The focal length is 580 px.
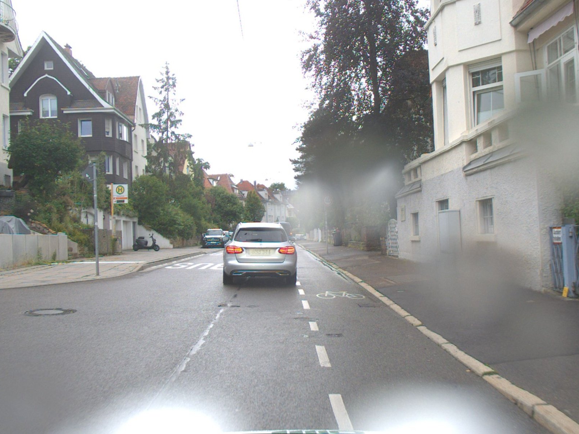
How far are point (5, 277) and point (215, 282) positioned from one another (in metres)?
5.92

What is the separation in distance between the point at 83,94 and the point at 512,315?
48.6 metres

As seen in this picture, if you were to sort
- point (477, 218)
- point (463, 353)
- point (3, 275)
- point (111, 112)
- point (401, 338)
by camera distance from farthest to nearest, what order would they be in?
1. point (111, 112)
2. point (3, 275)
3. point (477, 218)
4. point (401, 338)
5. point (463, 353)

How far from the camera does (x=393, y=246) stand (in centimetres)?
2292

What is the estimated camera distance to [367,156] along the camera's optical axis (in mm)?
22819

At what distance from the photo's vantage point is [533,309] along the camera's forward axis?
8.15 meters

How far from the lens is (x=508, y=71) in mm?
13533

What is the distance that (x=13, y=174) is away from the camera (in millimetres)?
30522

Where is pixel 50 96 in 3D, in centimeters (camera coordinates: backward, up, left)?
(-5007, 988, 2051)

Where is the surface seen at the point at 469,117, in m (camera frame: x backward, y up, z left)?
(-14.32, 2.32, -4.41)

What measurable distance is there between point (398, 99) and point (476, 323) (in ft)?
50.4

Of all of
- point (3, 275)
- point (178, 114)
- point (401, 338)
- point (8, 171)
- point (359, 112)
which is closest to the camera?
point (401, 338)

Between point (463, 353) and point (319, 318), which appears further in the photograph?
point (319, 318)

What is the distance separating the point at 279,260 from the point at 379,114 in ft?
37.3

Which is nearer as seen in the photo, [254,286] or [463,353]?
[463,353]

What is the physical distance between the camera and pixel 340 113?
77.9ft

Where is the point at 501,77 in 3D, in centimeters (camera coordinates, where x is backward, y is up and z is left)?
(-1369, 311, -498)

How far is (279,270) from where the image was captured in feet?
42.6

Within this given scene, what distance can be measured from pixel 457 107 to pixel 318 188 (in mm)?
62686

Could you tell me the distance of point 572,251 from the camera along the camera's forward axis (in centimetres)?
903

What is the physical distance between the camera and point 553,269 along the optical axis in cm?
966

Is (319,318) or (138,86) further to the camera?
(138,86)

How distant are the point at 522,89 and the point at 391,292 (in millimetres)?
5561
